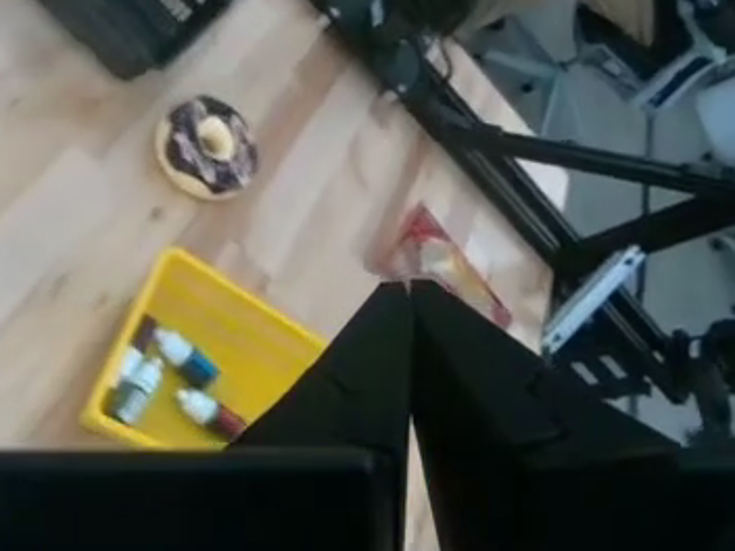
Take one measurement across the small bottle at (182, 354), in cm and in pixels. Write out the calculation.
Real span ≈ 4.8 cm
Endpoints: (158, 330), (209, 381)
Span in pixels = sqrt((209 - 158)^2 + (381 - 330)^2) = 72 px
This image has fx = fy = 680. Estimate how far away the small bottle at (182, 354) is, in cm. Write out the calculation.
Depth = focal length * real span / span in pixels = 680 * 4.8 / 72 = 45.3 cm
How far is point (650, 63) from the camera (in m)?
2.451
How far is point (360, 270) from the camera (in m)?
0.608
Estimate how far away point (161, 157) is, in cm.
49.1
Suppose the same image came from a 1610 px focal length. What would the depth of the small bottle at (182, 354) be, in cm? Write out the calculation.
Depth = focal length * real span / span in pixels = 1610 * 4.8 / 72 = 107.3 cm
